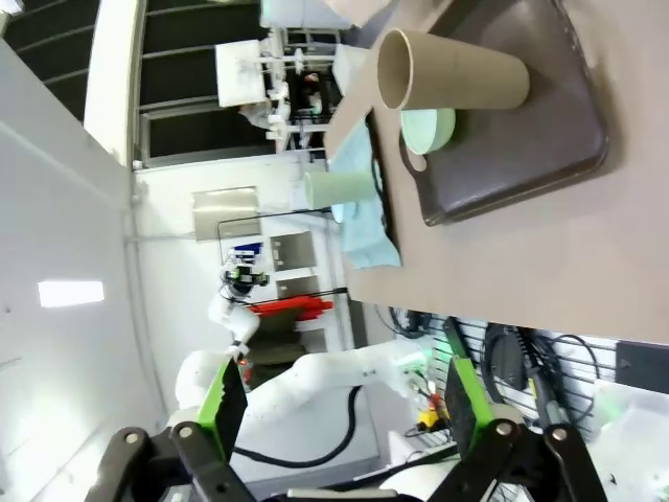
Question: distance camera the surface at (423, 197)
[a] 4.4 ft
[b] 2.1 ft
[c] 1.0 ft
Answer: [b]

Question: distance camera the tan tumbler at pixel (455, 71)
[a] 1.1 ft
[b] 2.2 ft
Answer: [a]

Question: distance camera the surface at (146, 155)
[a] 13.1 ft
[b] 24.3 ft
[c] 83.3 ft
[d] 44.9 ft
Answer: [a]

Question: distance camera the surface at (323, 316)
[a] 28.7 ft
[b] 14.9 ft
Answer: [b]

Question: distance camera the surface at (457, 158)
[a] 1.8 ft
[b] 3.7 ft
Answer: [a]

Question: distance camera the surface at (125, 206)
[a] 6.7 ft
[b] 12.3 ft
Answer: [b]

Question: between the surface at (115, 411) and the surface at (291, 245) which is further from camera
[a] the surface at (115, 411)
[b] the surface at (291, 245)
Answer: [b]

